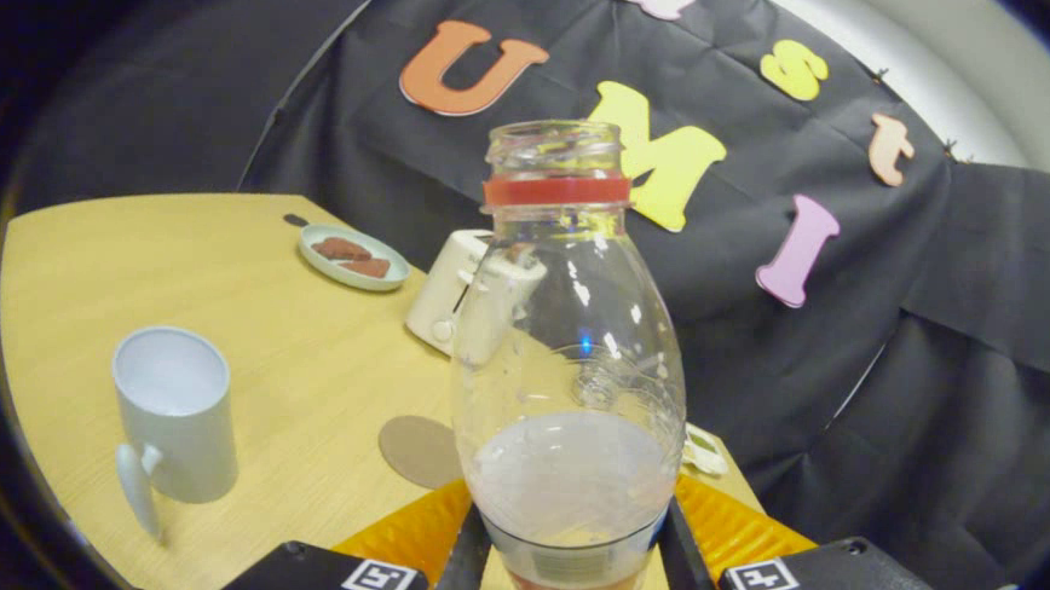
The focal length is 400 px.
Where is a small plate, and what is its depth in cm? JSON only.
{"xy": [315, 232], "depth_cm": 55.2}
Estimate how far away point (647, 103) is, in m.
0.747
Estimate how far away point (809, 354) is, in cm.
85.7
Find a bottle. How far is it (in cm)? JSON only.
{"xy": [567, 368], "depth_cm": 8.4}
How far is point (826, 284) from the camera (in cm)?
82.3
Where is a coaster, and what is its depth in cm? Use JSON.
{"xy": [417, 446], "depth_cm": 33.2}
